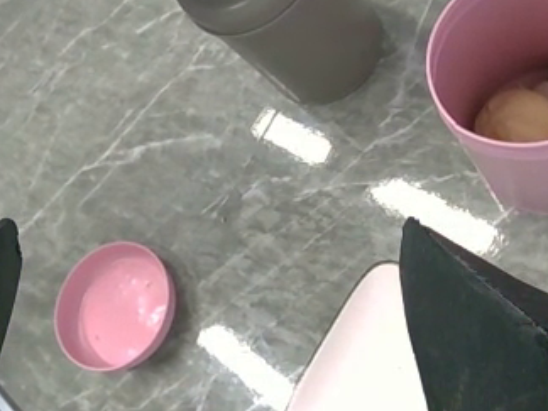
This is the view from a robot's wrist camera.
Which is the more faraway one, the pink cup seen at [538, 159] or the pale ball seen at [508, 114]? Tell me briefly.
Farther: the pale ball
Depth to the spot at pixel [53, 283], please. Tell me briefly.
About 63.8 cm.
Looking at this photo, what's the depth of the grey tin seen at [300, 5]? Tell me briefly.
It's roughly 42.3 cm from the lens.
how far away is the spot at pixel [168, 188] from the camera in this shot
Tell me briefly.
About 60.5 cm from the camera.
